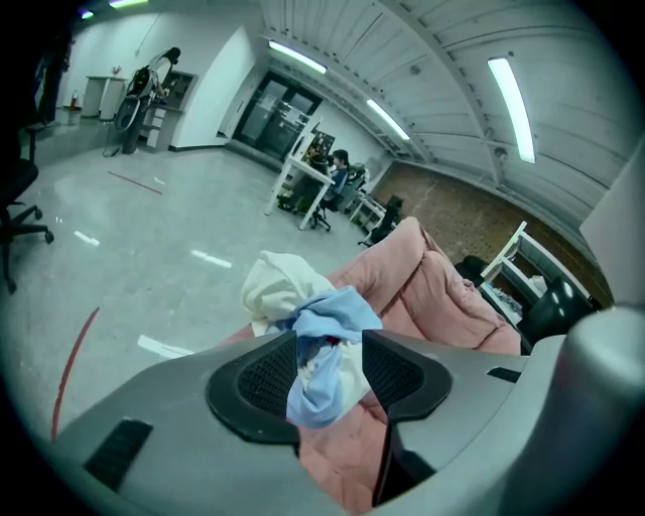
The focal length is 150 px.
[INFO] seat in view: Yep.
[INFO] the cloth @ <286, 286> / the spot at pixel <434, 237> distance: 3.45m.
